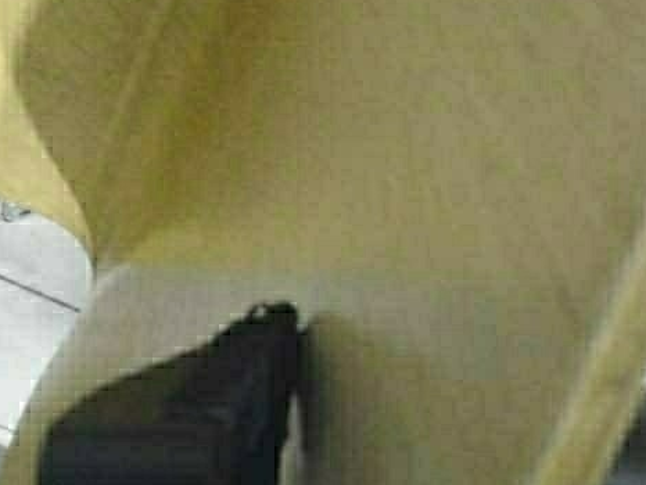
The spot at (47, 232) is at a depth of 104.6 cm.
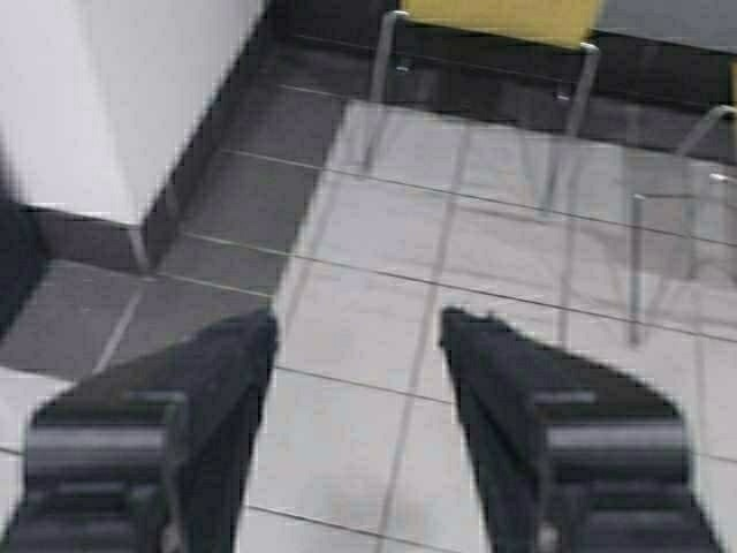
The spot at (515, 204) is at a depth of 177.3 cm.
